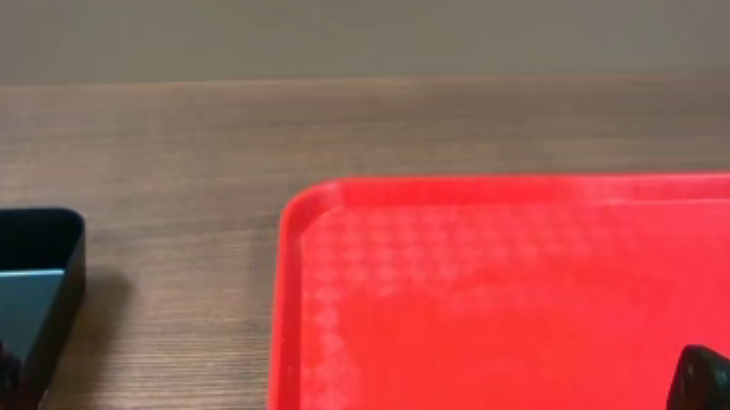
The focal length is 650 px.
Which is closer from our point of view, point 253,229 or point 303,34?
point 253,229

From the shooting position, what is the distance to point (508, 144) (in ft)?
1.687

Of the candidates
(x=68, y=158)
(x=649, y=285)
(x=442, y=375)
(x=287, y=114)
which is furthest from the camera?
(x=287, y=114)

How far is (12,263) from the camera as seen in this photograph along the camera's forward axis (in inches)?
14.33

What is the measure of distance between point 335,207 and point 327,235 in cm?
2.8

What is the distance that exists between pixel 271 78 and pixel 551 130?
26.4cm

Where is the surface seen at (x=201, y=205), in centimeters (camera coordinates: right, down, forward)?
(-11.1, 0.0, 43.5)

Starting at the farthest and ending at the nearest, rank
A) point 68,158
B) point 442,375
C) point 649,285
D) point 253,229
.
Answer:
1. point 68,158
2. point 253,229
3. point 649,285
4. point 442,375

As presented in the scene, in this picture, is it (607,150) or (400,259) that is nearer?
(400,259)

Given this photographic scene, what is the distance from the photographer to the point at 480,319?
0.351 metres

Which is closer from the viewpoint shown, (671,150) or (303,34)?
(671,150)

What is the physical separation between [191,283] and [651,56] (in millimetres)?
519

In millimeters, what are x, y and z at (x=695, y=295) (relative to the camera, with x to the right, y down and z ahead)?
(185, 50, 371)

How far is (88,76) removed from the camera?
0.594 m

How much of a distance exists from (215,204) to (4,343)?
0.510 feet

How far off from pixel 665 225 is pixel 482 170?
0.128 meters

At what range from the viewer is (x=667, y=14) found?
62.7 cm

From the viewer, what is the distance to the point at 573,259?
1.294 feet

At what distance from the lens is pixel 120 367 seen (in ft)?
1.044

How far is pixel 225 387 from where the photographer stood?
0.311 m

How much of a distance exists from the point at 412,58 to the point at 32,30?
1.155 ft

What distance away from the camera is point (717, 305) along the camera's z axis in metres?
0.366

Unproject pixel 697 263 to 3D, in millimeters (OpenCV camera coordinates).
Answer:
(199, 35, 394)
